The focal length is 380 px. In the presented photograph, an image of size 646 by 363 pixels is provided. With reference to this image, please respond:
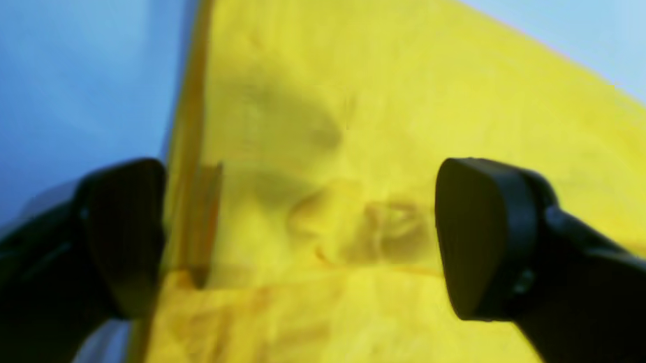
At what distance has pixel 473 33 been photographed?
166 mm

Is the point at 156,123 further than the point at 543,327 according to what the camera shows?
Yes

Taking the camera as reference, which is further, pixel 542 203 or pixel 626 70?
pixel 626 70

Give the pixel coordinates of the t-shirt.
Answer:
(378, 126)

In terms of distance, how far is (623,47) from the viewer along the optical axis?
0.661 feet

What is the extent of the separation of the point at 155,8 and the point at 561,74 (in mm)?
176

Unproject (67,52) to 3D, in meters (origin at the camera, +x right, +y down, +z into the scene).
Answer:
(-0.071, -0.036, 0.105)

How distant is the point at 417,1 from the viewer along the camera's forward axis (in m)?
0.155

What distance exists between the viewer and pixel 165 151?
4.46 inches

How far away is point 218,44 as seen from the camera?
0.402 feet

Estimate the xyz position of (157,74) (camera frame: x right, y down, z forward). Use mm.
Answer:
(-50, -32, 114)

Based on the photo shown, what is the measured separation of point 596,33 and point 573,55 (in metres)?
0.021

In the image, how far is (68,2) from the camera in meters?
0.105

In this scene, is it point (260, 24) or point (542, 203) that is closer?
point (542, 203)

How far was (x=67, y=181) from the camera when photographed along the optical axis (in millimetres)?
104

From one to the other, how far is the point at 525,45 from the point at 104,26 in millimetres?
168

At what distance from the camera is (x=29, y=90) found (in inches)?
3.99
